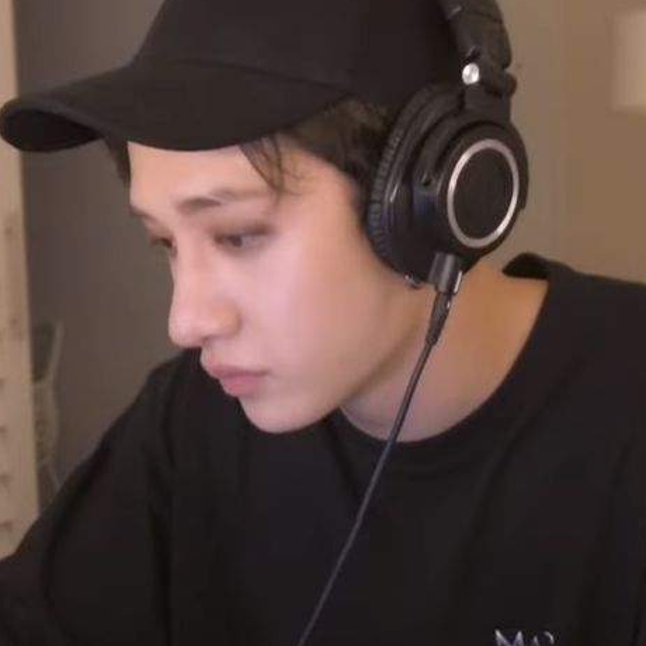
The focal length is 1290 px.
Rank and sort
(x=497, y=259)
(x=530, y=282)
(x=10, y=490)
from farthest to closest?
(x=497, y=259) → (x=10, y=490) → (x=530, y=282)

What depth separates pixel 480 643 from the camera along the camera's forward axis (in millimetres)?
884

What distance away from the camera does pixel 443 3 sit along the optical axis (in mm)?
806

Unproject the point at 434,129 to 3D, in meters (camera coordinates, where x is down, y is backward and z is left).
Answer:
(-0.12, -0.78, -0.07)

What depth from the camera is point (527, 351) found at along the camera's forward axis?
894 millimetres

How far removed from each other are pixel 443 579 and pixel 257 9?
1.32 feet

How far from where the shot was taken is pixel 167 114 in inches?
29.0

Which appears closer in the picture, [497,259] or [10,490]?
[10,490]

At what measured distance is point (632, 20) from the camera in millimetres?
2258

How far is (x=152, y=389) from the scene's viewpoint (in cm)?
107

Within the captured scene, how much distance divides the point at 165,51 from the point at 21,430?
1383mm

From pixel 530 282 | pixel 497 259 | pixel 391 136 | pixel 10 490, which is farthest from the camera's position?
pixel 497 259

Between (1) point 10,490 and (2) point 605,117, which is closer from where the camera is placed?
(1) point 10,490

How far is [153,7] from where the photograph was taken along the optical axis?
106 inches

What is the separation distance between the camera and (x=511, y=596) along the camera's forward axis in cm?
88

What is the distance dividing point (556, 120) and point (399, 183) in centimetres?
201

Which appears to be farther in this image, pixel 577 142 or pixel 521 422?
pixel 577 142

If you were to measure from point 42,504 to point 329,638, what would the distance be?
1799 millimetres

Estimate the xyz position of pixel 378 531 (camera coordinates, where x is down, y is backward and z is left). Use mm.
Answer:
(150, -921, -40)

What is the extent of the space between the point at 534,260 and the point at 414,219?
230 millimetres

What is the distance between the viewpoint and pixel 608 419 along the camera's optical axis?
868 millimetres

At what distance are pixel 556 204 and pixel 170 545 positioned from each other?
1.86 m

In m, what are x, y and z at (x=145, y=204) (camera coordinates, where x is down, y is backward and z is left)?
(-0.07, -0.79, 0.11)
